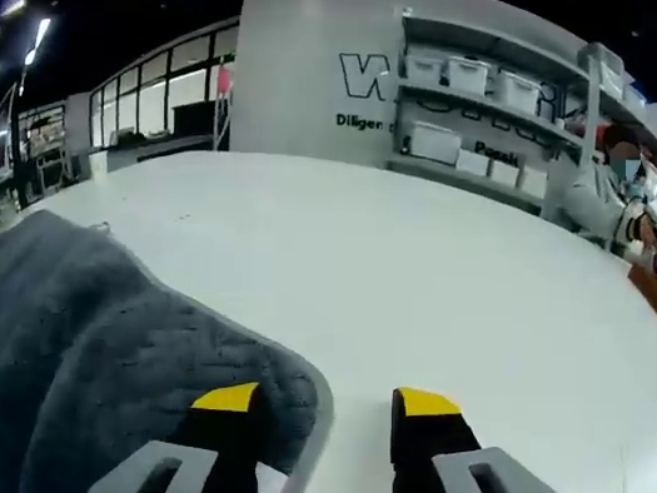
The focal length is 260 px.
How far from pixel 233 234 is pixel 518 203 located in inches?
94.16

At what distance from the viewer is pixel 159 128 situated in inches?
142.84

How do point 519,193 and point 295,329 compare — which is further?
point 519,193

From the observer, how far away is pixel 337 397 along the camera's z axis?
0.119 meters

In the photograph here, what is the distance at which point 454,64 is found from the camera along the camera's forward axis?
1287 millimetres

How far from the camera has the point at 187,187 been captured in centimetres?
45.6

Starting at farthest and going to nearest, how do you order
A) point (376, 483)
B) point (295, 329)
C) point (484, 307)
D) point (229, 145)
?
1. point (229, 145)
2. point (484, 307)
3. point (295, 329)
4. point (376, 483)

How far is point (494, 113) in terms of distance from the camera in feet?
5.787

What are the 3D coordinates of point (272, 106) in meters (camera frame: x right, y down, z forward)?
(-0.553, -1.435, 2.393)

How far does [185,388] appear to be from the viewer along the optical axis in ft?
0.340

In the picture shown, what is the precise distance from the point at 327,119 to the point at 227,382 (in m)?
2.584

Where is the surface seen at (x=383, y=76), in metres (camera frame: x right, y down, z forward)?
(0.508, -1.549, 2.015)

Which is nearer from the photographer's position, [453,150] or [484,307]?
[484,307]

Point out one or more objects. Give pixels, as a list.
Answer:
- rounded towel (79,332)

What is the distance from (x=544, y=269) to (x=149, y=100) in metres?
5.519

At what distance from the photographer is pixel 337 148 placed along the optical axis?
244.5cm

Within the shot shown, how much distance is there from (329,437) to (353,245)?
0.202 m

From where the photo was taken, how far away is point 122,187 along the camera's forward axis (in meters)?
0.472
